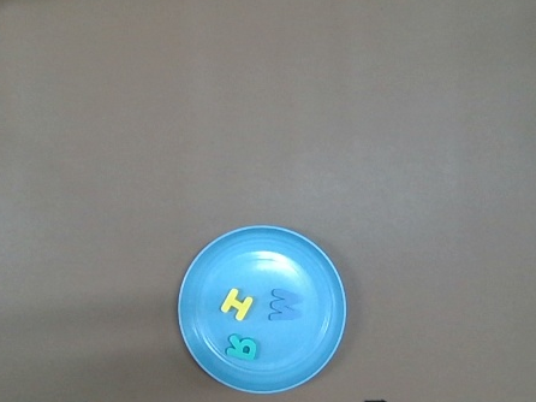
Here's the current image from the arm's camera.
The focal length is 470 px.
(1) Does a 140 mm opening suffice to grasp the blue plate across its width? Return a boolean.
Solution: False
